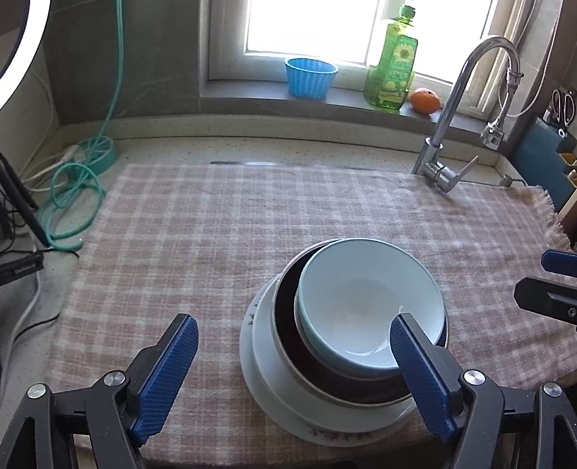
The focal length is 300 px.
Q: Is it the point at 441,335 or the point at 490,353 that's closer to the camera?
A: That would be the point at 441,335.
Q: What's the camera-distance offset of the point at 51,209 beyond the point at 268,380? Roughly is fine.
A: The point at 51,209 is farther by 196 millimeters.
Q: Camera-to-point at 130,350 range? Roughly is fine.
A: Maybe 265 millimeters.
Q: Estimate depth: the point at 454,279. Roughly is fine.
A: The point at 454,279 sits about 378 millimeters away.
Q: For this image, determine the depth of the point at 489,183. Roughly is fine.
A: 626 millimeters, roughly.
